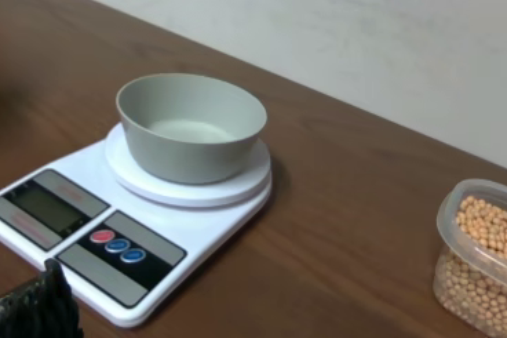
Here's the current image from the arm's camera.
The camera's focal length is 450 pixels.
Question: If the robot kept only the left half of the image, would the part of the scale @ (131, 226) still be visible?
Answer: Yes.

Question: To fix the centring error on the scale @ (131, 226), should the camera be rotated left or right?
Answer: Left.

